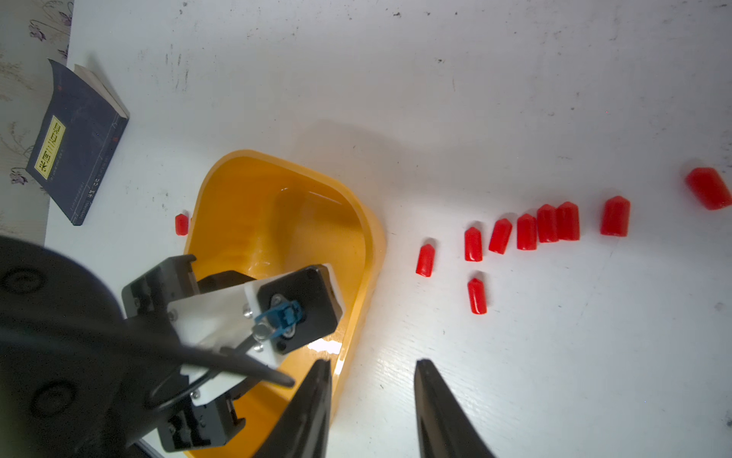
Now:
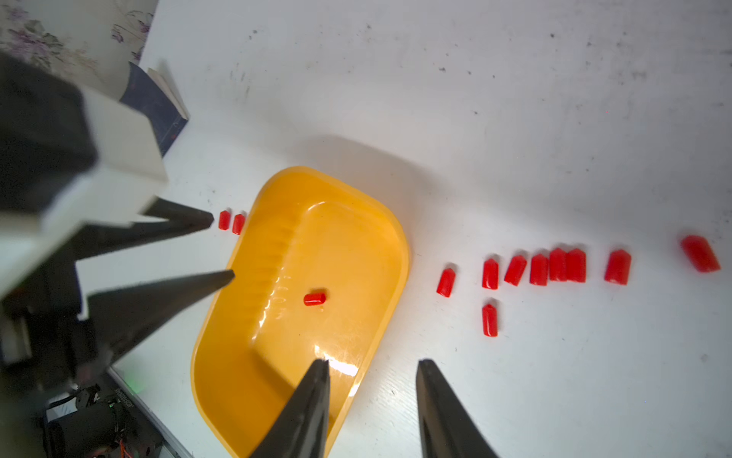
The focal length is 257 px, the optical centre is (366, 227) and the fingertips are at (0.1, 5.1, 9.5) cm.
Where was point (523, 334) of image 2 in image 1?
[516, 306]
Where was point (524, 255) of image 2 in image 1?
[509, 218]
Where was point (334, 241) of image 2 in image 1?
[300, 231]
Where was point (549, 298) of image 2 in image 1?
[541, 262]
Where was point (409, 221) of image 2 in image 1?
[380, 198]
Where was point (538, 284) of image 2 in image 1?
[527, 248]
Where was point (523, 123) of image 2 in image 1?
[495, 66]
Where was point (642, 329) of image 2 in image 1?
[647, 283]
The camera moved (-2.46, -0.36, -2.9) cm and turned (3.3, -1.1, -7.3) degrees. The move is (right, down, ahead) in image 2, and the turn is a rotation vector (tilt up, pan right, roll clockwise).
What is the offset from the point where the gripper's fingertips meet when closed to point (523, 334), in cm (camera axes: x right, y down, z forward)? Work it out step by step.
Same point in image 1: (516, 306)
Lens distortion: small, but non-square pixels can throw off triangulation
Estimated depth ≈ 21.0 cm
Right of the camera ≈ 12.8 cm
Down from the camera ≈ 8.1 cm
Offset = (right, down, depth) - fingertips = (12.8, 8.1, 21.0) - (0.1, 5.1, 9.5) = (12.7, 3.0, 11.5) cm
Between the fingers? no
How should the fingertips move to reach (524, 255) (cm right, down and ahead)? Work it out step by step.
Same point in image 1: (509, 218)
Lens distortion: small
Without the rotation = (509, 218) rotated by (-3.3, 1.1, 7.3) degrees = (515, 252)
Shift in x = 515 - 524 = -9 px, too small to triangulate
Estimated depth ≈ 21.5 cm
Right of the camera = (x - centre x) × depth / focal length = (524 - 366) × 21.5 / 257 = 13.2 cm
Down from the camera = (y - centre y) × depth / focal length = (255 - 227) × 21.5 / 257 = 2.3 cm
Offset = (right, down, depth) - fingertips = (13.2, 2.3, 21.5) - (0.1, 5.1, 9.5) = (13.1, -2.8, 12.0) cm
Between the fingers? no
